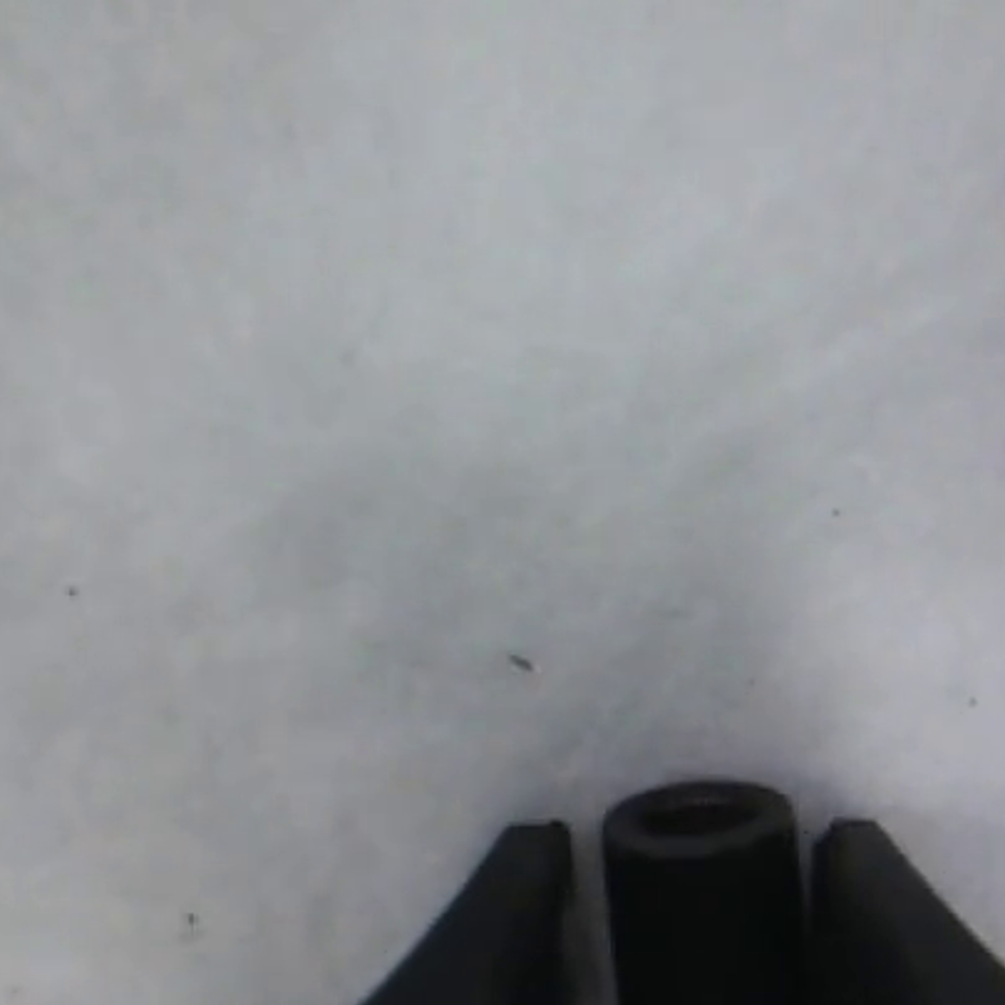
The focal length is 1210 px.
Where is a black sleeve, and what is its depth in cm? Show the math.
Position in the image: (708, 991)
Edges: (615, 995), (805, 981)
Span in pixels = sqrt((805 - 615)^2 + (995 - 981)^2) = 191 px
Actual span ≈ 1.7 cm
Distance = focal length * actual span / span in pixels = 1210 * 1.7 / 191 = 10.8 cm
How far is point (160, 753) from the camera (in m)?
0.12
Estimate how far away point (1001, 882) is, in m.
0.12
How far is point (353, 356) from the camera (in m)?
0.11
